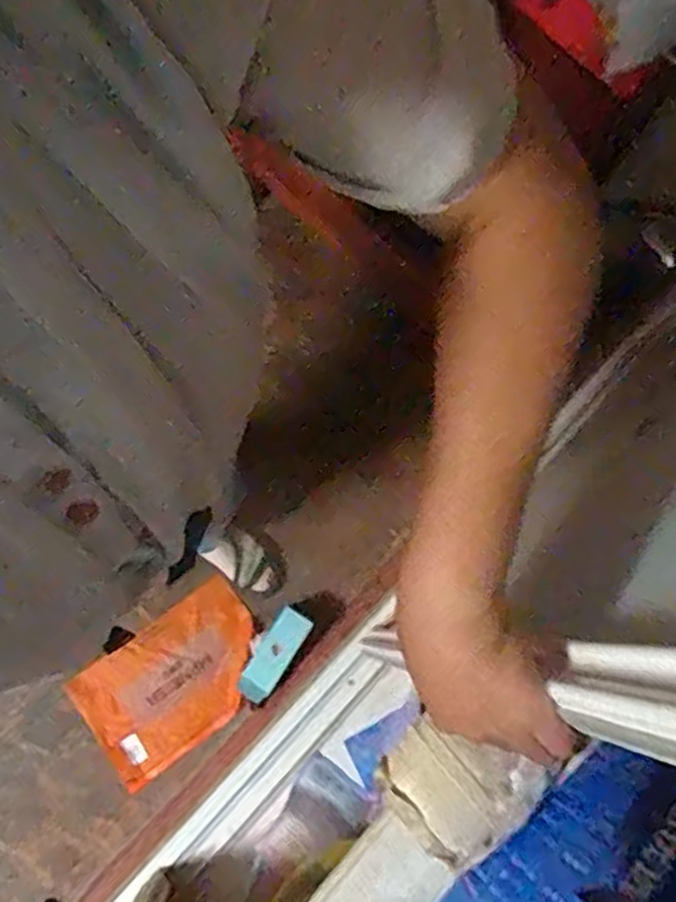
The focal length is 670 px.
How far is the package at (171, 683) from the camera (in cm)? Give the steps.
Opposite edges: (93, 735), (253, 619)
Actual span ≈ 36.7 cm
Span in pixels = √((253 - 93)² + (735 - 619)²) = 198 px
Depth = focal length × actual span / span in pixels = 670 × 36.7 / 198 = 124.2 cm
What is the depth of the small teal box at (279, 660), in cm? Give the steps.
Opposite edges: (301, 613), (244, 698)
Actual span ≈ 18.6 cm
Span in pixels = √((301 - 244)² + (698 - 613)²) = 102 px
Depth = focal length × actual span / span in pixels = 670 × 18.6 / 102 = 122.2 cm
